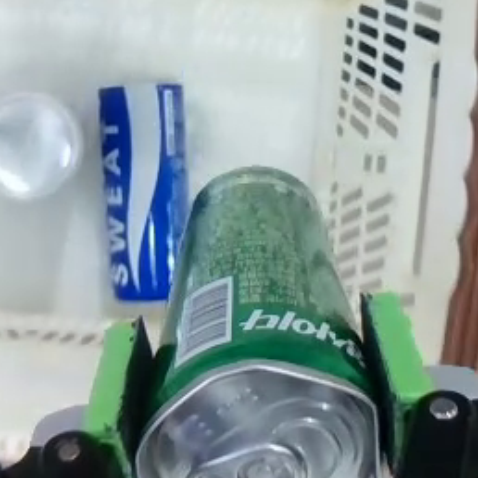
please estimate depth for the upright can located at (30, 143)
39.6 centimetres
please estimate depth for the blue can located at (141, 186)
39.1 centimetres
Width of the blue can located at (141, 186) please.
4.8 centimetres
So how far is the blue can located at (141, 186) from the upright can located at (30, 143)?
7.4 centimetres
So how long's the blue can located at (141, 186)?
12.8 centimetres
